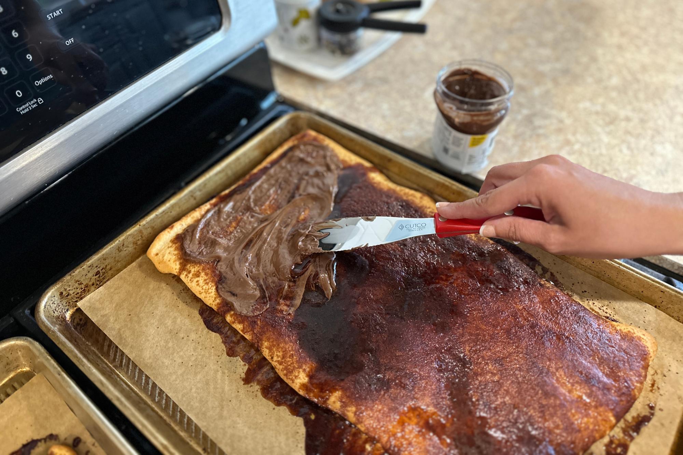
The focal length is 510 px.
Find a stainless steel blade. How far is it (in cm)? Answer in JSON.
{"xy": [371, 231], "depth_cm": 52.4}
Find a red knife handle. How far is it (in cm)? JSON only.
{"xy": [477, 223], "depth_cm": 47.9}
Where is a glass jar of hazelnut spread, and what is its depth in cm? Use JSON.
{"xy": [468, 112], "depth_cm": 57.5}
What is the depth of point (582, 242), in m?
0.428
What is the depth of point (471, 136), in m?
0.588
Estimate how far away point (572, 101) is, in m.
0.735
